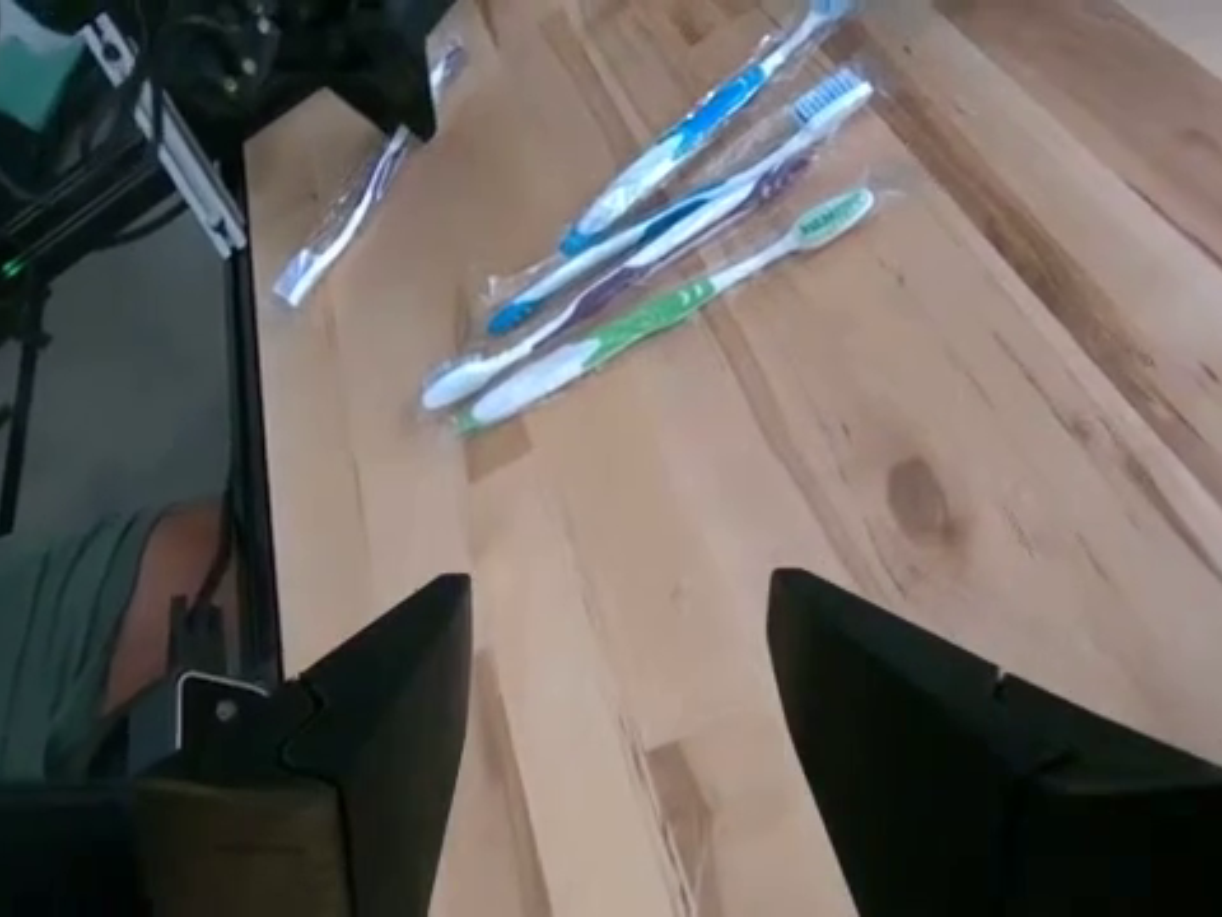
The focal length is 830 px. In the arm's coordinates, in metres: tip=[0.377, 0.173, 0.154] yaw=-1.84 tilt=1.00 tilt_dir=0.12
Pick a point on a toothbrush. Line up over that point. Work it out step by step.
Toothbrush: pixel (826, 220)
Spot straight below the gripper: (887, 775)
Gap right in the image ≈ 0.018 m (measured in the arm's xy plane; from this camera angle, the point appears left of the landing spot)
Gap up in the image ≈ 0.196 m
Image right, in the arm's axes = (cos(yaw), sin(yaw)) = (cos(-1.84), sin(-1.84)) = (-0.266, -0.964)
Image up, in the arm's axes = (-sin(yaw), cos(yaw)) = (0.964, -0.266)
Move = gap right × image right + gap up × image up = 0.018 × (-0.266, -0.964) + 0.196 × (0.964, -0.266) = (0.184, -0.069) m
Target = tip + move = (0.377, 0.173) + (0.184, -0.069) = (0.561, 0.104) m
Length of the move = √(0.184² + (-0.069)²) = 0.197 m
Lined up already (within 0.02 m)? 0.197 ≥ 0.02, so no
